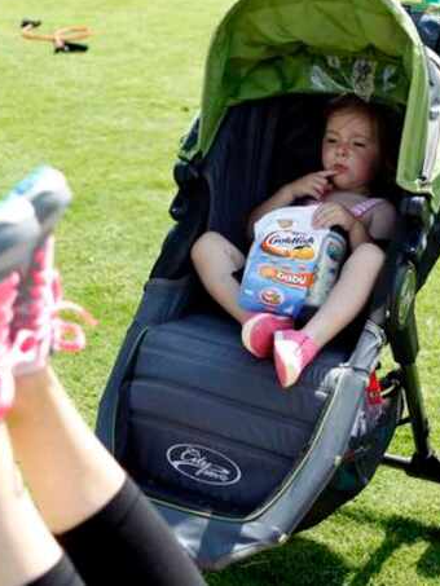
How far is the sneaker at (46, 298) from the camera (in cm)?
199.3
